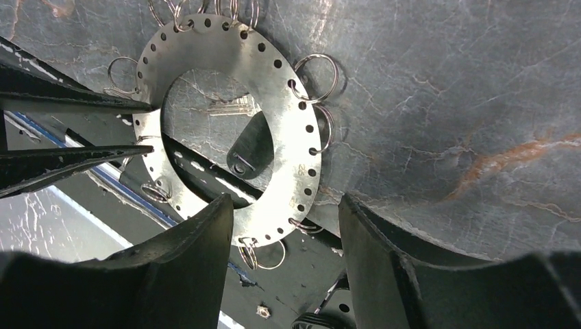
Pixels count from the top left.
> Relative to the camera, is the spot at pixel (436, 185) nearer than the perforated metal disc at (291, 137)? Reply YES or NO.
YES.
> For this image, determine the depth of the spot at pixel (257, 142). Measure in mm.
Roughly 166 millimetres.
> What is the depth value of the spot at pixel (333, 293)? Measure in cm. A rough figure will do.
Roughly 17 centimetres.
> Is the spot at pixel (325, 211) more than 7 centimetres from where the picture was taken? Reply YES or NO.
YES.
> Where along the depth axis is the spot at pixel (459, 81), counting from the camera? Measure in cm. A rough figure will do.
Roughly 12 centimetres.
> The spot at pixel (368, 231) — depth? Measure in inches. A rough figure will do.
Roughly 4 inches.
